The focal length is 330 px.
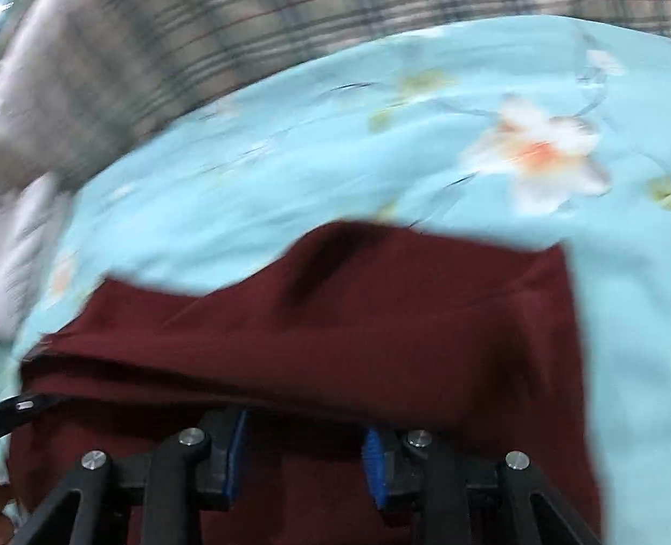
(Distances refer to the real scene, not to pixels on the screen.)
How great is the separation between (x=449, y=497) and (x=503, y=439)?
5.9cm

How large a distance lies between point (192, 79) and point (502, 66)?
1.027 feet

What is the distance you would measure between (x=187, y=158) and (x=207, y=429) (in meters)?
0.322

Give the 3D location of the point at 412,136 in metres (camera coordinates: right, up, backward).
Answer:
(0.054, 0.093, -0.212)

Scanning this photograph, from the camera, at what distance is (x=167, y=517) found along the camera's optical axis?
4.6 centimetres

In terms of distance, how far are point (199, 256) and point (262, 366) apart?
0.174 meters

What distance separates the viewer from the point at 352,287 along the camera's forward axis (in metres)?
0.170

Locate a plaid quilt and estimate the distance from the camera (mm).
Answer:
(211, 16), 246 mm

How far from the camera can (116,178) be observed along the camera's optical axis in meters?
0.384

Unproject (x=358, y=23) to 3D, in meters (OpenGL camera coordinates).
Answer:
(0.027, 0.233, -0.249)

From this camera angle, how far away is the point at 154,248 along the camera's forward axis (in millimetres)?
282

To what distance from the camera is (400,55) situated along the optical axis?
0.238m

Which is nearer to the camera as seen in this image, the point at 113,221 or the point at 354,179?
the point at 354,179

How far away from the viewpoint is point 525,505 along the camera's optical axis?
0.174ft

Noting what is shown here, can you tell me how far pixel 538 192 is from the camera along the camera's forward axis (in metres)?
0.153

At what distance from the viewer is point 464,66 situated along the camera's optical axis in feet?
0.696

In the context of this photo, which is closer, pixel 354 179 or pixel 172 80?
pixel 354 179

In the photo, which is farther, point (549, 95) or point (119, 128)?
point (119, 128)
